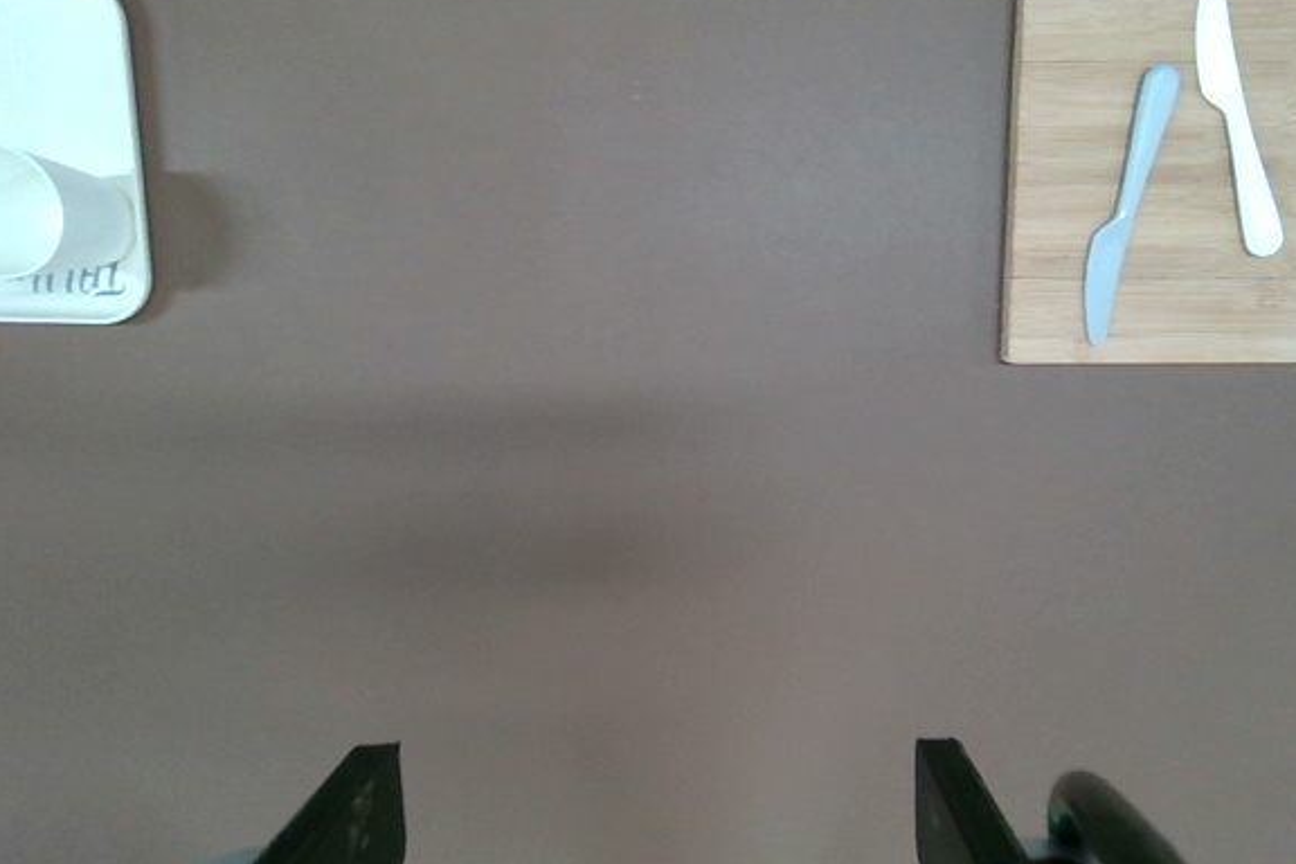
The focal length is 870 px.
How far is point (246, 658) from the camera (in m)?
0.62
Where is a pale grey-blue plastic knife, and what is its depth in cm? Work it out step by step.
Position in the image: (1157, 95)
Endpoints: (1086, 333), (1164, 65)
Span in the image = √((1164 - 1086)² + (333 - 65)²) = 279 px
Physical span ≈ 17.1 cm
Distance = focal length · physical span / span in the image = 870 · 17.1 / 279 = 53.3 cm
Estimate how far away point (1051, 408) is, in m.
0.59
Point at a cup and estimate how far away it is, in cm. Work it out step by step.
Position in the image: (59, 219)
Endpoints: (63, 165), (63, 268)
Span in the image = 268 - 165 = 103 px
Physical span ≈ 6.0 cm
Distance = focal length · physical span / span in the image = 870 · 6.0 / 103 = 50.7 cm
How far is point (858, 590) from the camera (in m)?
0.61
